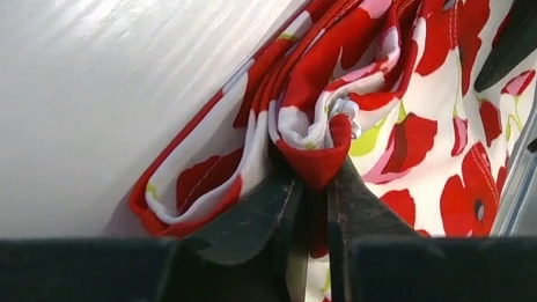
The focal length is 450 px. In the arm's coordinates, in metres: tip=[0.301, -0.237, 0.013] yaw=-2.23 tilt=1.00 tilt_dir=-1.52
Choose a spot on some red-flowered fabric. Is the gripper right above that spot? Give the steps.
Red-flowered fabric: at (365, 79)
Where the gripper would land: (310, 154)
Error right in the picture ≈ 0.017 m
Error up in the picture ≈ 0.024 m
Picture right, in the arm's axes = (cos(yaw), sin(yaw)) = (cos(-2.23), sin(-2.23)) = (-0.612, -0.790)
Picture up, in the arm's axes = (-sin(yaw), cos(yaw)) = (0.790, -0.612)
Move = error right × picture right + error up × picture up = 0.017 × (-0.612, -0.790) + 0.024 × (0.790, -0.612) = (0.009, -0.028) m
Target = tip + move = (0.301, -0.237) + (0.009, -0.028) = (0.310, -0.265) m
Length of the move = √(0.009² + (-0.028)²) = 0.029 m
Lined up (within 0.02 m)? 0.029 ≥ 0.02, so no
